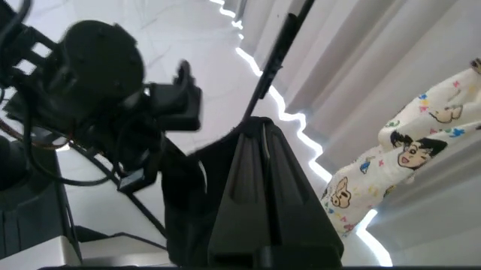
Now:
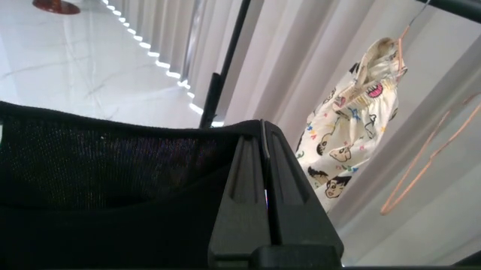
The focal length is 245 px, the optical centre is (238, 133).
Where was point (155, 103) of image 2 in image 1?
[208, 43]
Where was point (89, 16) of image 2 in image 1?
out of view
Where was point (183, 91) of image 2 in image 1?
[235, 33]
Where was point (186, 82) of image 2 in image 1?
[240, 22]
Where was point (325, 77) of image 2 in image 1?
[427, 28]
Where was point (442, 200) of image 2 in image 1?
out of view
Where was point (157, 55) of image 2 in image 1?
out of view
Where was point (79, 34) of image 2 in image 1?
out of view
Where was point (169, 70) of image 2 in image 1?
[223, 6]
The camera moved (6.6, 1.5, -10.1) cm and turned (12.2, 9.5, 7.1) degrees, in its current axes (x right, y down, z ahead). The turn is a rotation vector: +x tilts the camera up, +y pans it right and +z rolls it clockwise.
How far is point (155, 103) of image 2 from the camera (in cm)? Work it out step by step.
Match in image 1: (208, 43)
Lens distortion: small
Corrected for the turn = (208, 43) rotated by (-12.2, -9.5, -7.1) degrees = (160, 103)
Parallax in x = 160 - 155 = 5 px, too small to triangulate
Estimated depth ≈ 173.2 cm
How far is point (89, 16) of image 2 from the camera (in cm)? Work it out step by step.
Match in image 1: out of view, so can't triangulate
Estimated depth ≈ 241.1 cm
